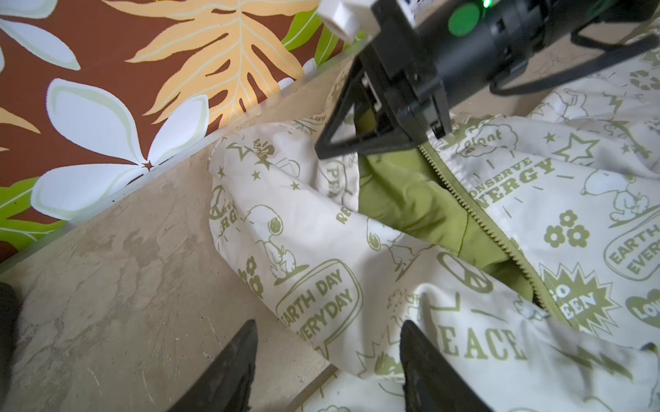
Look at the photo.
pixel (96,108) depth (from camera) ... 241 mm
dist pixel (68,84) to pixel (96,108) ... 27 mm
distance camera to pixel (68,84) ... 217 mm
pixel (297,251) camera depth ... 158 mm
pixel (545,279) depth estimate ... 178 mm
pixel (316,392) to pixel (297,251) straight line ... 101 mm
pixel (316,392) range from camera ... 170 mm
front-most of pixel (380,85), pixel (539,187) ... pixel (380,85)
